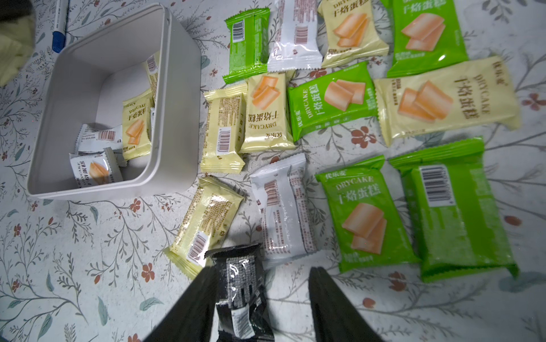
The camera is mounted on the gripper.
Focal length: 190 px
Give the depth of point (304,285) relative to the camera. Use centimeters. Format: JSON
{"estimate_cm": 16}

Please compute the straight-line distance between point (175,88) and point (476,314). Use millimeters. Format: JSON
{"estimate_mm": 288}

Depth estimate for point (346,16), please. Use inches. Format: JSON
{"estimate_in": 7}

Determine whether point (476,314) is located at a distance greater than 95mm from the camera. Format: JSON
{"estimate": true}

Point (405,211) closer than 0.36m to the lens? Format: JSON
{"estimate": true}

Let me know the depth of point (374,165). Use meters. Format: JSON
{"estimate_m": 0.15}

